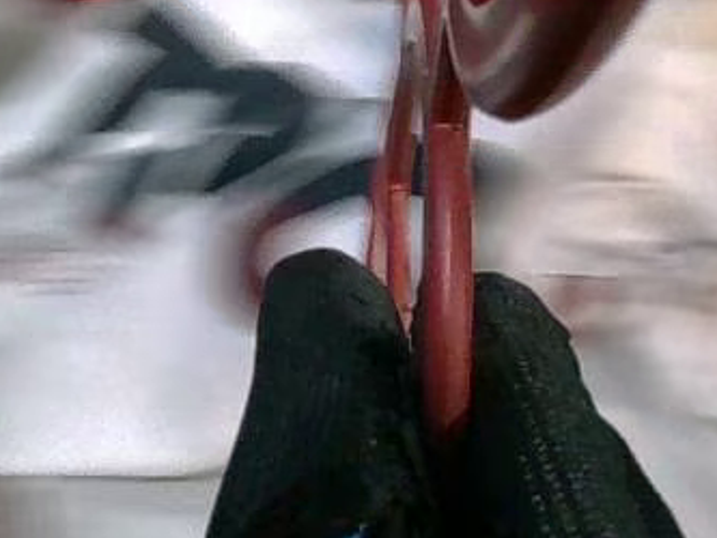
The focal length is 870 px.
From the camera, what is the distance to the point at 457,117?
8.0 centimetres

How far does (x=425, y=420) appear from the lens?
70 millimetres

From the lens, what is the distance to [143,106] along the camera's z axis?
385 millimetres

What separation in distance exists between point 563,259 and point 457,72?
320 millimetres

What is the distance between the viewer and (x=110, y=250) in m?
0.373

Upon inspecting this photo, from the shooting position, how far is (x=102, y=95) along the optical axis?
0.385 metres

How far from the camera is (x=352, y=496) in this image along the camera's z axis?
5.9 centimetres

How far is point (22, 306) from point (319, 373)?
0.308 meters

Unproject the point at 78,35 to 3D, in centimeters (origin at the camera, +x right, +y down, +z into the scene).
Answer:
(-13.0, -10.9, 39.7)

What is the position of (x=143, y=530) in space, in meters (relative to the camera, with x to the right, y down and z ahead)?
(-0.076, 0.091, 0.308)

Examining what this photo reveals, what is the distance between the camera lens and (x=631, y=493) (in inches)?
2.50

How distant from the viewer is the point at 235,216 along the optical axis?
1.195 feet

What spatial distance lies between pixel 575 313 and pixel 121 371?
0.194m

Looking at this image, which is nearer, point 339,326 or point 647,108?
point 339,326

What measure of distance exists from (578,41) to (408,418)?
3.1 centimetres

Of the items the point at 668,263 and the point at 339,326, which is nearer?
the point at 339,326

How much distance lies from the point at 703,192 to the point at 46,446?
0.295m

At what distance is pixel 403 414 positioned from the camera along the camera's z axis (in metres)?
0.067

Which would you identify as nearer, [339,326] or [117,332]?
[339,326]

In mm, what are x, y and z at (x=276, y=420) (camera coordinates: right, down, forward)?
(-6, 12, 67)

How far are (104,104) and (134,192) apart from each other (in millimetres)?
43
